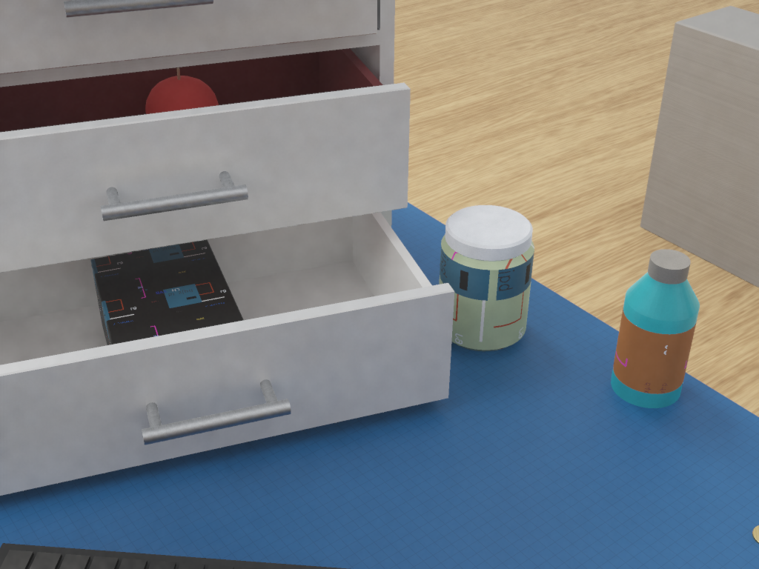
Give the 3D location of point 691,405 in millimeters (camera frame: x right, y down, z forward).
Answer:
(253, 98, 809)

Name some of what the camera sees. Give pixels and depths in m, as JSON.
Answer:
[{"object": "bottle", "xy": [656, 333], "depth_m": 0.767}]

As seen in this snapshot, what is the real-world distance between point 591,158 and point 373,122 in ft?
8.102

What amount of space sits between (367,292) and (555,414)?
0.706 feet

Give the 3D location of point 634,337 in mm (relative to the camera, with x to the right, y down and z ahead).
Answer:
(199, 41, 780)

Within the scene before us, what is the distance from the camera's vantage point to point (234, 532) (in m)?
0.692

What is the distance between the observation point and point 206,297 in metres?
0.786

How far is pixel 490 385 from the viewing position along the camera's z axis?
32.63 inches

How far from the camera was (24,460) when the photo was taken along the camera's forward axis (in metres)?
0.690

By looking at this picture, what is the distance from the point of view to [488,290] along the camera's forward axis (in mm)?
827

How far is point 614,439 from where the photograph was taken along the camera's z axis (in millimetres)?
774

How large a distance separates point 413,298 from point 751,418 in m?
0.297

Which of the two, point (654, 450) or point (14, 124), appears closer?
point (654, 450)

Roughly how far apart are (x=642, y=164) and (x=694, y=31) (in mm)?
722

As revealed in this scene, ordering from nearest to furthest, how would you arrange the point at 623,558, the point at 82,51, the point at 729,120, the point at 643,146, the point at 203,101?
the point at 623,558 → the point at 82,51 → the point at 203,101 → the point at 729,120 → the point at 643,146

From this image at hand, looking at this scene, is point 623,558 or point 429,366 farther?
point 429,366

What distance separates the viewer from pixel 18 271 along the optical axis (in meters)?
0.854

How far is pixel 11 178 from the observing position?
0.688m
